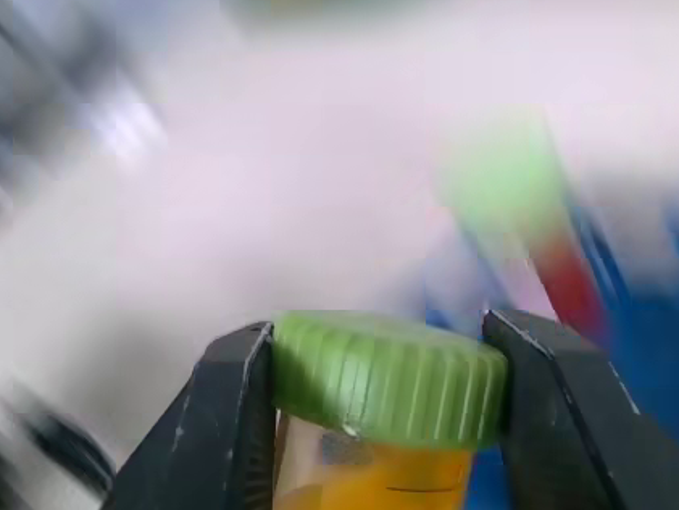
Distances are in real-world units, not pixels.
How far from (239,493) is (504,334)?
4.6 centimetres

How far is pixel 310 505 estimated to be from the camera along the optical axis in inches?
3.44

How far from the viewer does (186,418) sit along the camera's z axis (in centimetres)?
6.9

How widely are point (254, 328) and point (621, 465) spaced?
5.1 cm

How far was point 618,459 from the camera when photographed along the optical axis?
6.2 cm

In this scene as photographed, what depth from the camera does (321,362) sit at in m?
0.085

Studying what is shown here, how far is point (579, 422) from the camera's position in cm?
6.7

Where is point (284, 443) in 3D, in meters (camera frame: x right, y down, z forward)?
(-0.008, 0.027, 0.090)

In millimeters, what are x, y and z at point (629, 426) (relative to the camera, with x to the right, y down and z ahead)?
(30, 18, 66)

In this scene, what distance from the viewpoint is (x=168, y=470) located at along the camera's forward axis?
6.3 cm

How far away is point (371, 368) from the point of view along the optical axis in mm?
81

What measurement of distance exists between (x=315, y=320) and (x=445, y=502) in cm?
3.1

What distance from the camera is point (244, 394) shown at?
73 mm

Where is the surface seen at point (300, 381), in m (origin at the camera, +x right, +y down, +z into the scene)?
(-0.005, 0.017, 0.087)

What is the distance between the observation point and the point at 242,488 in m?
0.064
